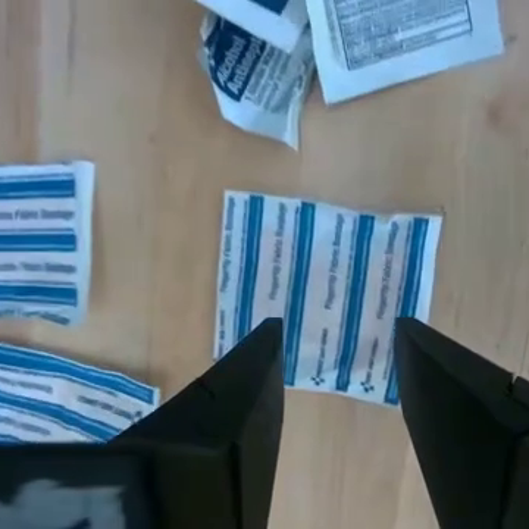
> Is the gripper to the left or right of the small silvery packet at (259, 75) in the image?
Right
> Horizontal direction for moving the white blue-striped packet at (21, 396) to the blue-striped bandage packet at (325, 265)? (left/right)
Right
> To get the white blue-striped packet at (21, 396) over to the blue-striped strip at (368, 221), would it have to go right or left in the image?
Right
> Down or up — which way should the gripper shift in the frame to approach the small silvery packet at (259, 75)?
Up
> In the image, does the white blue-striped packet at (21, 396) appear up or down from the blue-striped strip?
Down
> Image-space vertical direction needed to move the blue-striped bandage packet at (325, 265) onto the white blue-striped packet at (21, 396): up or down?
Down
